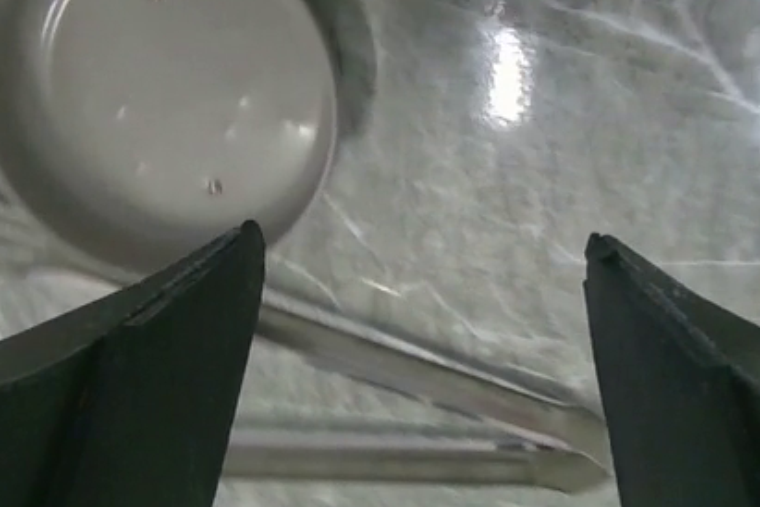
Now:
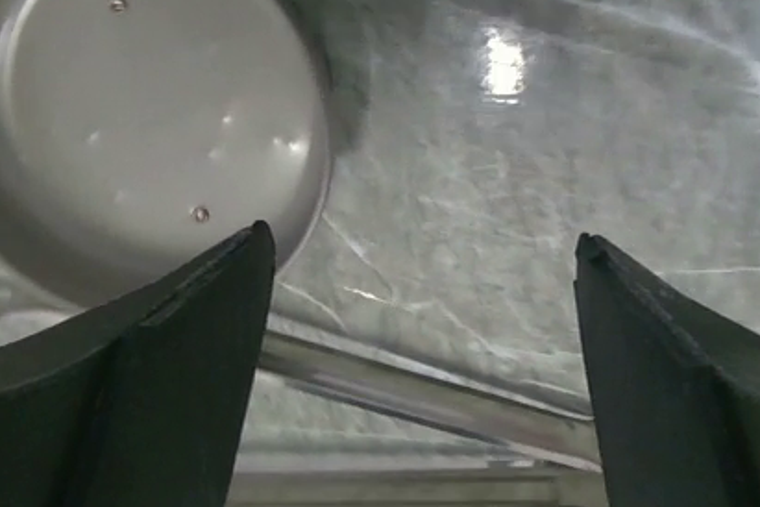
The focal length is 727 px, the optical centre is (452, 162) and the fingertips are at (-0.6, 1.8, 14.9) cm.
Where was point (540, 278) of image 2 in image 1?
[522, 264]
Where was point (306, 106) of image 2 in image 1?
[316, 93]
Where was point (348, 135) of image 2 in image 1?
[353, 122]
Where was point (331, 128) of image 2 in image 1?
[338, 114]
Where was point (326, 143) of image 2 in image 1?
[332, 128]
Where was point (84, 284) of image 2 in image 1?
[105, 244]
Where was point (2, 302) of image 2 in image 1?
[25, 263]
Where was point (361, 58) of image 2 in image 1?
[369, 51]
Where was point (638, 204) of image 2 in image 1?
[614, 197]
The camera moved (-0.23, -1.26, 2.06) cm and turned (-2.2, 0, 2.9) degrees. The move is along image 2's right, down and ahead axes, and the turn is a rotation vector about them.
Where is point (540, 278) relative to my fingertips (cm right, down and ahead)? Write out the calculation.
In image 1: (522, 264)
Lens distortion: small
With the camera's turn undone = (522, 264) rotated by (2.2, 0, -2.9) degrees = (526, 232)
Shift in y = 232 - 278 = -46 px
Pixels from centre = 232 - 162 = 70 px
Depth = (focal length * move down - pixels from centre * move ahead) / shift = (727 * (-1.26) - 70 * 2.06) / (-46) = (-916.02 - 144.2) / (-46) = -1060.22 / (-46) = 23.0 cm
Right of the camera = (x - centre x) * depth / focal length = (540 - 452) * 23.0 / 727 = 2.8 cm
Down from the camera = (y - centre y) * depth / focal length = (278 - 162) * 23.0 / 727 = 3.7 cm
Offset = (right, down, depth) - fingertips = (2.8, 3.7, 23.0) - (-0.6, 1.8, 14.9) = (3.4, 1.9, 8.1) cm
If I closed now, would that point be between the fingertips? no
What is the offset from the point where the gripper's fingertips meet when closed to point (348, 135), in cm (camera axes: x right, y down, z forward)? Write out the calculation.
In image 1: (353, 122)
Lens distortion: small
With the camera's turn undone = (353, 122) rotated by (2.2, 0, -2.9) degrees = (350, 99)
Shift in y = 99 - 135 = -36 px
Pixels from centre = 99 - 162 = -63 px
Depth = (focal length * move down - pixels from centre * move ahead) / shift = (727 * (-1.26) - (-63) * 2.06) / (-36) = (-916.02 - (-129.78)) / (-36) = -786.24 / (-36) = 21.8 cm
Right of the camera = (x - centre x) * depth / focal length = (348 - 452) * 21.8 / 727 = -3.1 cm
Down from the camera = (y - centre y) * depth / focal length = (135 - 162) * 21.8 / 727 = -0.8 cm
Offset = (right, down, depth) - fingertips = (-3.1, -0.8, 21.8) - (-0.6, 1.8, 14.9) = (-2.5, -2.6, 6.9) cm
If I closed now, would that point be between the fingertips? no
